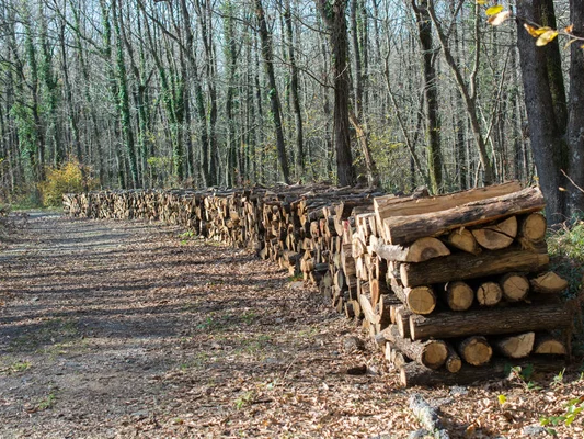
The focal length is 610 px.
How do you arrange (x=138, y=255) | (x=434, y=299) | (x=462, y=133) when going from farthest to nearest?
(x=462, y=133) → (x=138, y=255) → (x=434, y=299)

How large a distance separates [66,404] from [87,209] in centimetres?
2694

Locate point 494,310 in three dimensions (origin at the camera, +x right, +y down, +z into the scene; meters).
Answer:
(1.62, 0.72, 4.87)

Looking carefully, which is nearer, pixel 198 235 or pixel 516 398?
pixel 516 398

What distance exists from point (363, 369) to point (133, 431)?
2039mm

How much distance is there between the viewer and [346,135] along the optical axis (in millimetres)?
13693

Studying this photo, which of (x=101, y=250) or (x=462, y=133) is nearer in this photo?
(x=101, y=250)

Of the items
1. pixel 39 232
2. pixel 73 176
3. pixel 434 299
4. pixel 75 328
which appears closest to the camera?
pixel 434 299

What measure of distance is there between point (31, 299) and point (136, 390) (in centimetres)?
488

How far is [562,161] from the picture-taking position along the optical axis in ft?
26.8

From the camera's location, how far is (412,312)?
4.93 m

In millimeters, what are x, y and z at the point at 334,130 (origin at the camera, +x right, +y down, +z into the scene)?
(970, -2028, 13833)

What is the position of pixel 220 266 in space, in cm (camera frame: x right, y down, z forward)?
(-132, 86, 1130)

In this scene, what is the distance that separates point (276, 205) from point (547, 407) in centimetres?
700

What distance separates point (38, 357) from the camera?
6.24 metres

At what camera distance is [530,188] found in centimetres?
477

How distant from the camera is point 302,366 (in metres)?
5.62

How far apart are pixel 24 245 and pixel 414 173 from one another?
1504 centimetres

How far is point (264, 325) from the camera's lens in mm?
7225

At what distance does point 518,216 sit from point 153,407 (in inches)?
128

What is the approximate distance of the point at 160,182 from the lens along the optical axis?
43.4m

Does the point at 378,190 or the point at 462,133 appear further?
the point at 462,133

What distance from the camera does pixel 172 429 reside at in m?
4.30
